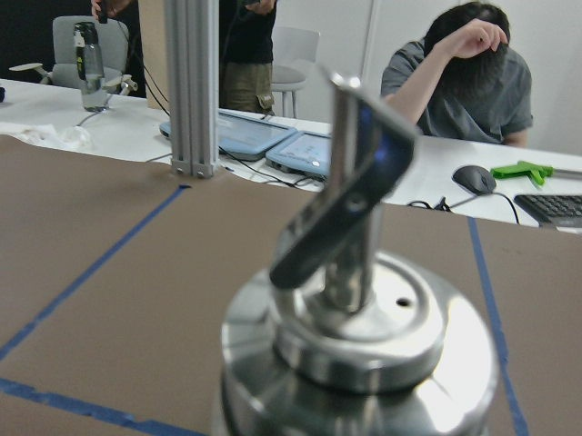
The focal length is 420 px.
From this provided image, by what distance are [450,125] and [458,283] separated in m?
0.988

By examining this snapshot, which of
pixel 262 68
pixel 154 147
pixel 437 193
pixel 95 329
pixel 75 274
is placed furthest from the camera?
pixel 262 68

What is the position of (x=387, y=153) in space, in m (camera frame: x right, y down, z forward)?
(0.032, -0.021, 0.140)

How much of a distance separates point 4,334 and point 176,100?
0.350 m

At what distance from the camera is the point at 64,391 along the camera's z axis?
0.996ft

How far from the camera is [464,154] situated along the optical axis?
1.104 meters

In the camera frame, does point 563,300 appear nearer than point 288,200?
Yes

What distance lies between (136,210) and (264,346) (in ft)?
1.302

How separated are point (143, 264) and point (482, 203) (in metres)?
0.680

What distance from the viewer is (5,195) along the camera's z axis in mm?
548

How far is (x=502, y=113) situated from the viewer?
1301 mm

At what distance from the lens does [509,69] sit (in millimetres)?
1243

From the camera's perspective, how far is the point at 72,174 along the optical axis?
2.012ft

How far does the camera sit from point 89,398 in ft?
0.984

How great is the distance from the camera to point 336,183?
0.497 ft

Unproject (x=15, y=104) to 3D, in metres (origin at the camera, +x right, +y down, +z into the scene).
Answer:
(-0.800, -0.324, 1.213)

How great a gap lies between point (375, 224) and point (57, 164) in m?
0.621

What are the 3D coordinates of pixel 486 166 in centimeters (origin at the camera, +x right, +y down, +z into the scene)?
(47.4, -12.2, 102.8)

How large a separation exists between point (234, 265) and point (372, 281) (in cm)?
28.5

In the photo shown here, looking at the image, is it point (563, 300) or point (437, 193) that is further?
point (437, 193)

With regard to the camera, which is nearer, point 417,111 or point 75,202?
point 75,202

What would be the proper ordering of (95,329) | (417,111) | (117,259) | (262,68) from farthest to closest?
(262,68)
(417,111)
(117,259)
(95,329)

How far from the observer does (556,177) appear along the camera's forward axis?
984 mm
